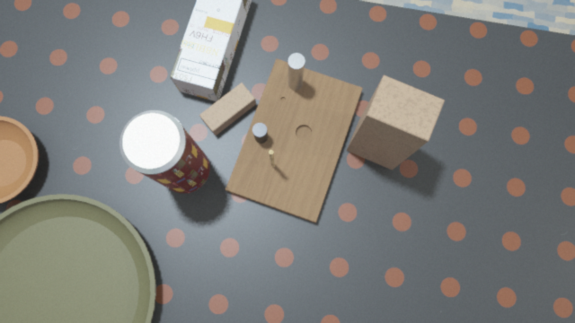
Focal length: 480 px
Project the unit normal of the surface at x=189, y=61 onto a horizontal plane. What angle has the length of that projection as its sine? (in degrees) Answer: 0
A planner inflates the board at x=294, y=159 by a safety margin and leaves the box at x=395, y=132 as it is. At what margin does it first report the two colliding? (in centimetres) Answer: 0.6
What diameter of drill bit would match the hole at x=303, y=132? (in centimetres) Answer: 1.8
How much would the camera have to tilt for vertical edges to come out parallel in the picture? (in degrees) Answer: 79
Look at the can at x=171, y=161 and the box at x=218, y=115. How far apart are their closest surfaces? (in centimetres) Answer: 2.1
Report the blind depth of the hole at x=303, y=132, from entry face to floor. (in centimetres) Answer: 0.5
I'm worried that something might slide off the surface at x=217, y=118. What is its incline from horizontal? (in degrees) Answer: 1
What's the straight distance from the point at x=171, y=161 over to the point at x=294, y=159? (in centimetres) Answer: 15.8
